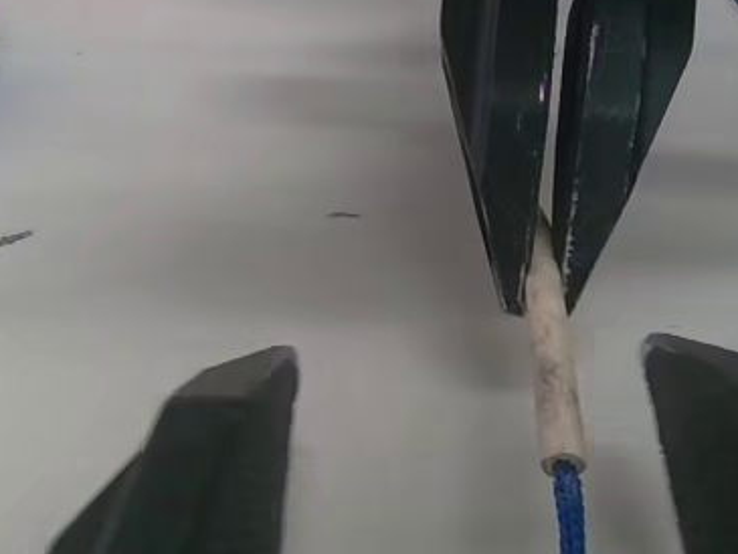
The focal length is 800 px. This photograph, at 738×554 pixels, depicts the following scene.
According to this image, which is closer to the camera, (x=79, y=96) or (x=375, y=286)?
(x=375, y=286)

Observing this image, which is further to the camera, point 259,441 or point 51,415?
point 51,415

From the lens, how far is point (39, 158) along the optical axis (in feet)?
0.560

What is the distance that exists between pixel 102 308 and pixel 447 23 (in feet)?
0.247

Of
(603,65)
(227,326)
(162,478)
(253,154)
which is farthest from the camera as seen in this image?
(253,154)

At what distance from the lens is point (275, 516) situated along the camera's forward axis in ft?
0.280

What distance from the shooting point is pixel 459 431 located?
0.118 meters

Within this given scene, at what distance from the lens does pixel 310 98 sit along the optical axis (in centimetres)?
18.1

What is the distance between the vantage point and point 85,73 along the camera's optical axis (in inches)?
7.60

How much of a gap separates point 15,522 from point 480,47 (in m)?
0.093

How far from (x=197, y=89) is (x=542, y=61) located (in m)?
0.101

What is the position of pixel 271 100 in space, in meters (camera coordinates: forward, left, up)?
(0.182, 0.022, 0.040)

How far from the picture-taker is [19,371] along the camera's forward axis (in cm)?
13.0

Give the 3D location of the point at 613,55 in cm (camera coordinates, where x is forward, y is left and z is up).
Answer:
(10.8, -3.3, 3.0)

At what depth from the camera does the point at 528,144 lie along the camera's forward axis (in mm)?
108

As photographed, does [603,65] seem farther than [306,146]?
No

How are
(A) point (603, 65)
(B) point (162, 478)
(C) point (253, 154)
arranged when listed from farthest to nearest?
(C) point (253, 154) → (A) point (603, 65) → (B) point (162, 478)

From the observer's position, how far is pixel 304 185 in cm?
15.9

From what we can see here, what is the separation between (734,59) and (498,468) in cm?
13.1

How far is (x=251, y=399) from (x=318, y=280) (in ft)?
0.209

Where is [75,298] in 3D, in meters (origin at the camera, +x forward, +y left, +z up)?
(0.141, 0.051, -0.004)

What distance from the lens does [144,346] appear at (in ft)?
0.433

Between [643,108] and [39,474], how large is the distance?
0.101 m
